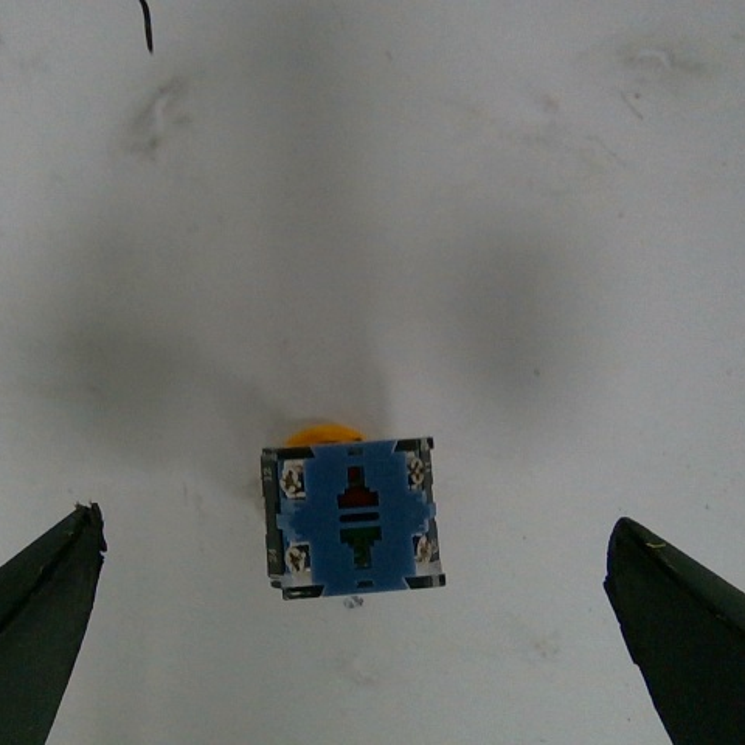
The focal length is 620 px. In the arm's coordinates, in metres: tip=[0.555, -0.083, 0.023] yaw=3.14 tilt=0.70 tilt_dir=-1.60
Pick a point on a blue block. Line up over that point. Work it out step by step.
Blue block: at (353, 517)
Going straight down, the gripper lands at: (332, 508)
Gap right in the image: about 0.004 m
Gap up in the image: about -0.002 m
Image right, in the arm's axes = (cos(yaw), sin(yaw)) = (cos(3.14), sin(3.14)) = (-1.000, 0.002)
Image up, in the arm's axes = (-sin(yaw), cos(yaw)) = (-0.002, -1.000)
Move = gap right * image right + gap up * image up = 0.004 * (-1.000, 0.002) + (-0.002) * (-0.002, -1.000) = (-0.004, 0.002) m
Target = tip + move = (0.555, -0.083) + (-0.004, 0.002) = (0.551, -0.081) m
Length of the move = sqrt((-0.004)^2 + 0.002^2) = 0.004 m
Already lined up (within 0.02 m)? 0.004 < 0.02, so yes
